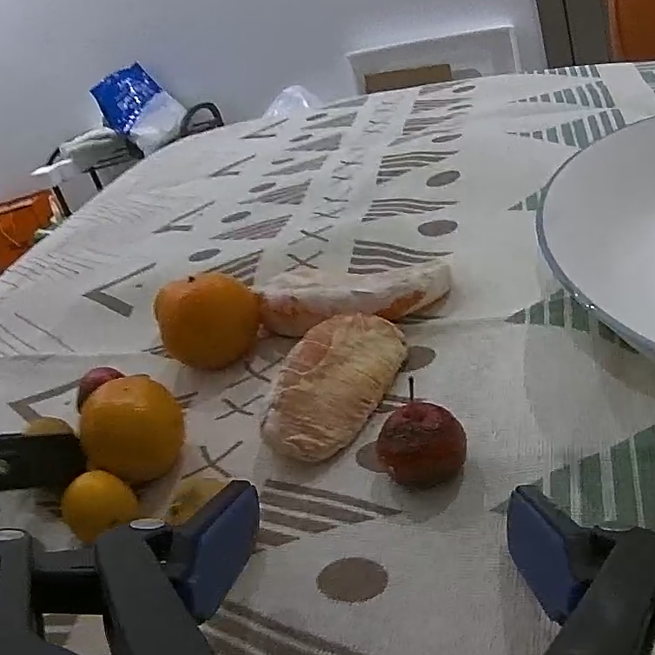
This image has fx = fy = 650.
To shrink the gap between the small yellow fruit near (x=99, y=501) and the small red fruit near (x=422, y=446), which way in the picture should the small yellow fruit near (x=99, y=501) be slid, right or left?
Right
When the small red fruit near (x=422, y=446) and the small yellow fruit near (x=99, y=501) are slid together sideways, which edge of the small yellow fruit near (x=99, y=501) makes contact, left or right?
Right
